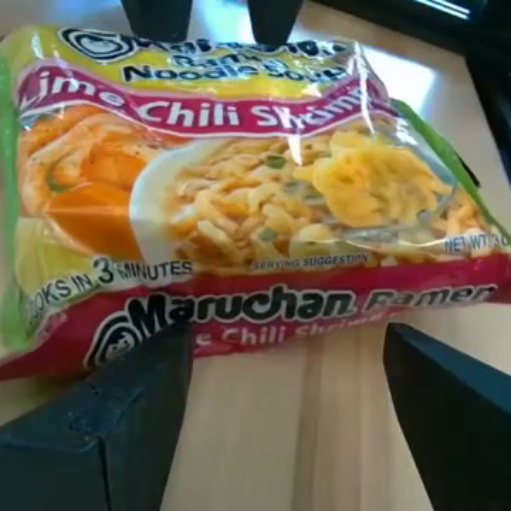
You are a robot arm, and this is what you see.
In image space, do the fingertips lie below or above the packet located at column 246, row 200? below
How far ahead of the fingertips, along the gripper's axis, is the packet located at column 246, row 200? 0.4 in
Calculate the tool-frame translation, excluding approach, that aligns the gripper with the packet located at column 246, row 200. 0.4 in to the left, then 1.2 in up
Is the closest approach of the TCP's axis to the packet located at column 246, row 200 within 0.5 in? no
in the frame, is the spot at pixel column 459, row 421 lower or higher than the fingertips lower
